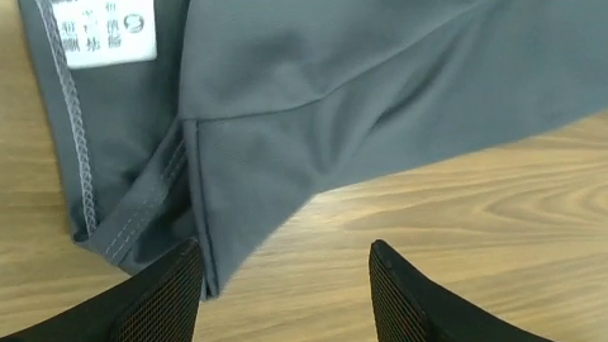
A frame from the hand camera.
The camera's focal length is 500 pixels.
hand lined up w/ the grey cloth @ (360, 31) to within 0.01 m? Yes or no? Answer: No
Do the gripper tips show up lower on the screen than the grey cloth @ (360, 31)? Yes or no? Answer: Yes
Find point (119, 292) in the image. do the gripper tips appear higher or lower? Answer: Higher
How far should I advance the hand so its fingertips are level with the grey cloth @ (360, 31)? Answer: Around 9.9 cm
